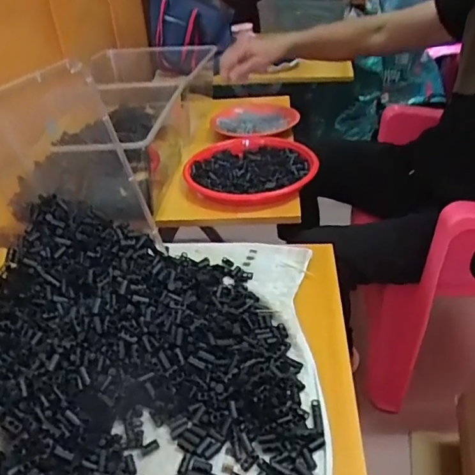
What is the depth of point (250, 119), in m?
1.117
